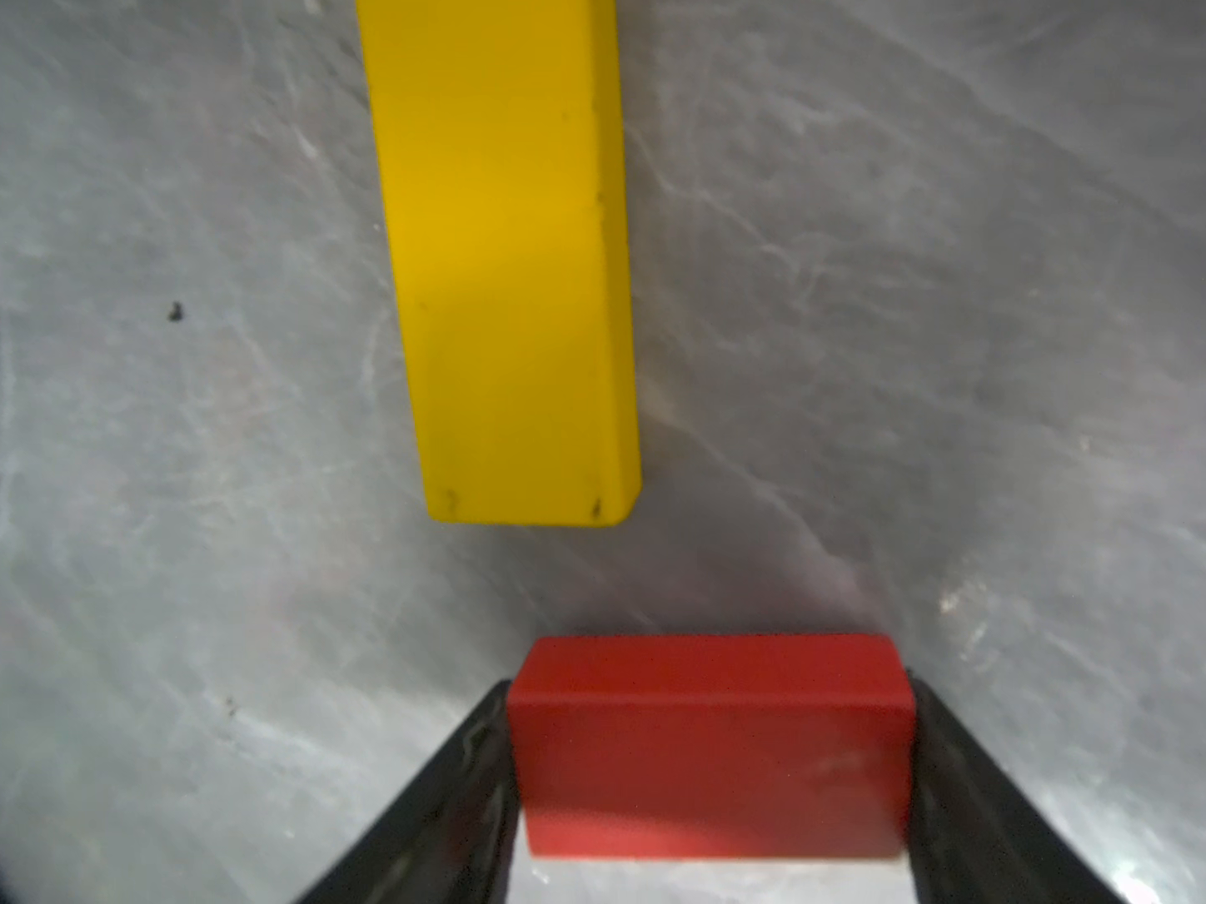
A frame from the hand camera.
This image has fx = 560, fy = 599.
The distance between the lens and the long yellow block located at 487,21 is 6.8 centimetres.
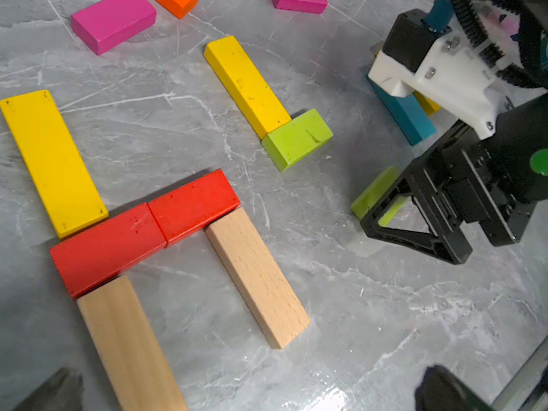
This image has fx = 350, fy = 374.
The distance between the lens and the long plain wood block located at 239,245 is 24.3 centimetres.
